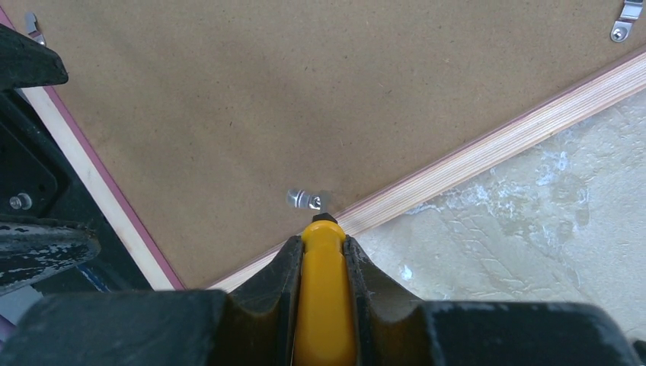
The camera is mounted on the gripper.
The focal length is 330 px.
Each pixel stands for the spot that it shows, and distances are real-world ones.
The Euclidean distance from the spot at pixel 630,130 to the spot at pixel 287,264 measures 196 millimeters.
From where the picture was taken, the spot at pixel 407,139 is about 185 millimeters away.
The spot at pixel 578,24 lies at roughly 161 millimeters from the camera.
